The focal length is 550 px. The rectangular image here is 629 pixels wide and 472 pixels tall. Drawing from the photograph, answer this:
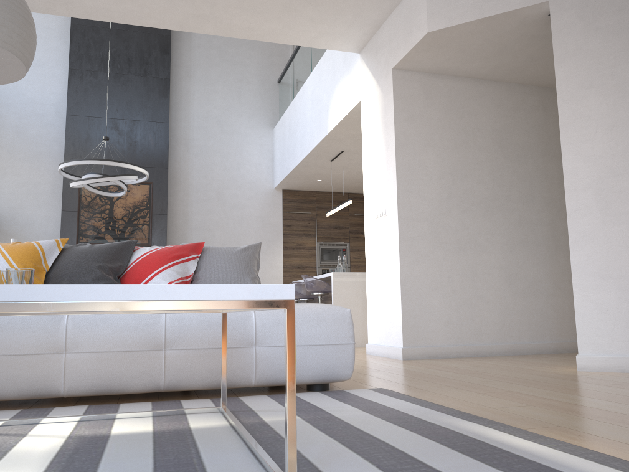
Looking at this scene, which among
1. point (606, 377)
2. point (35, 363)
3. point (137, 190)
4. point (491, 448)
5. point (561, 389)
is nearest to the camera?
point (491, 448)

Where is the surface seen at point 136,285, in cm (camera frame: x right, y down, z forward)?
(-35, 10, 109)

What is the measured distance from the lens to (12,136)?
8.33m

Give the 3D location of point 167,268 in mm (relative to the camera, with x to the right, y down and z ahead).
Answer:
(-837, 183, 3150)

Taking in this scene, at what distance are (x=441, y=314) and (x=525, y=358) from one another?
0.73 metres

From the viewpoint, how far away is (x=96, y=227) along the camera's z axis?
8172 mm

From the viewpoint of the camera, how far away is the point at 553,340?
492 cm

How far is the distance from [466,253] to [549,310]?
3.14 feet

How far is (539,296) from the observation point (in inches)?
195

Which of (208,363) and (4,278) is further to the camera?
(208,363)

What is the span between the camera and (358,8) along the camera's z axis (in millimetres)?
4786

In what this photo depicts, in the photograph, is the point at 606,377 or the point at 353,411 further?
the point at 606,377

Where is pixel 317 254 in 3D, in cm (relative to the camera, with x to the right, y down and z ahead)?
(6, 32, 945)

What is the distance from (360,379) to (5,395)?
1813mm

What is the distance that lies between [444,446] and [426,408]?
2.05ft

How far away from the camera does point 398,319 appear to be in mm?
4587

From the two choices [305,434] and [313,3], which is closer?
[305,434]

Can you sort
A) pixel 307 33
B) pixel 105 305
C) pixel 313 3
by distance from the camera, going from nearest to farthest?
pixel 105 305
pixel 313 3
pixel 307 33

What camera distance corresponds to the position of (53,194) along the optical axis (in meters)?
8.38

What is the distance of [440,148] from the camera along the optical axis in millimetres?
4867

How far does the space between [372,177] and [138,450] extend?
13.1 feet

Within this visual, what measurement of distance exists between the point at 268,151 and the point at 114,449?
8174 millimetres

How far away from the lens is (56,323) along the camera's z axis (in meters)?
2.37
